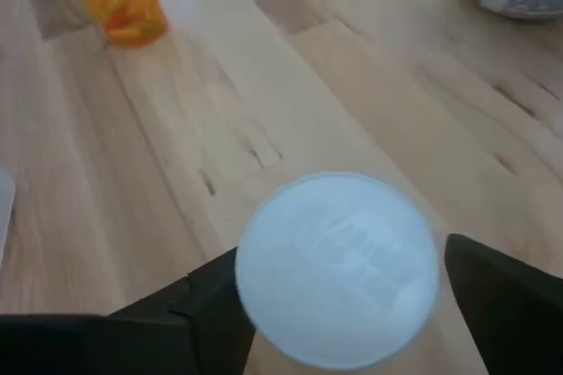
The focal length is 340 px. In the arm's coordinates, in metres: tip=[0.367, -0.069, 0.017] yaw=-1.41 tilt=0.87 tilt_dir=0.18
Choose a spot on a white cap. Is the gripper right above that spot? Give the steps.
White cap: at (339, 268)
Going straight down, the gripper lands at: (360, 248)
Gap right in the picture ≈ -0.007 m
Gap up in the picture ≈ -0.016 m
Picture right, in the arm's axes = (cos(yaw), sin(yaw)) = (cos(-1.41), sin(-1.41)) = (0.160, -0.987)
Picture up, in the arm's axes = (-sin(yaw), cos(yaw)) = (0.987, 0.160)
Move = gap right · picture right + gap up · picture up = -0.007 · (0.160, -0.987) + (-0.016) · (0.987, 0.160) = (-0.017, 0.004) m
Target = tip + move = (0.367, -0.069) + (-0.017, 0.004) = (0.350, -0.065) m
Length of the move = √((-0.017)² + 0.004²) = 0.017 m
Lined up (within 0.02 m)? 0.017 < 0.02, so yes
